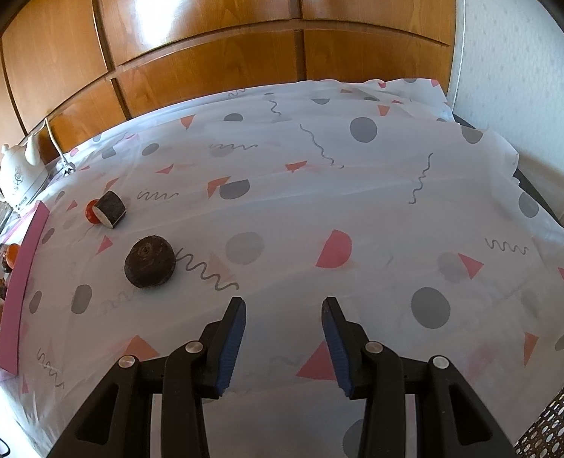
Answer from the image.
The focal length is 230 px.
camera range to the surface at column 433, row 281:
13.8 centimeters
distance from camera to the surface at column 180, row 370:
6.0 centimeters
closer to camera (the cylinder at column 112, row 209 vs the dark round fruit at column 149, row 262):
The dark round fruit
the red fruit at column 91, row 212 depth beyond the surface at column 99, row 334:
7.8 centimeters
